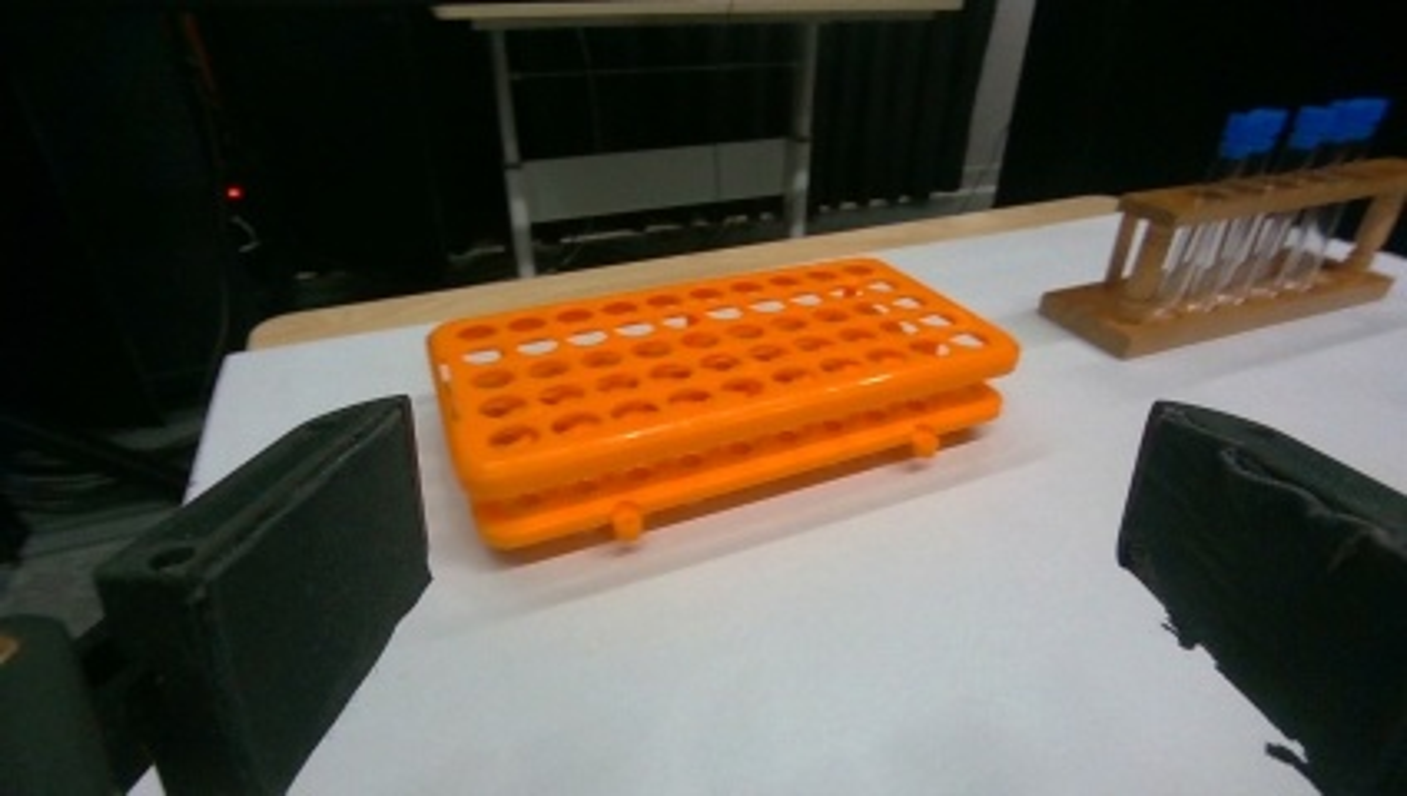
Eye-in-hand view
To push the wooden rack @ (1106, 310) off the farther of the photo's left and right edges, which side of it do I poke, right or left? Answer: right
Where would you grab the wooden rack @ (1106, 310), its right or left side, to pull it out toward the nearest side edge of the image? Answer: right
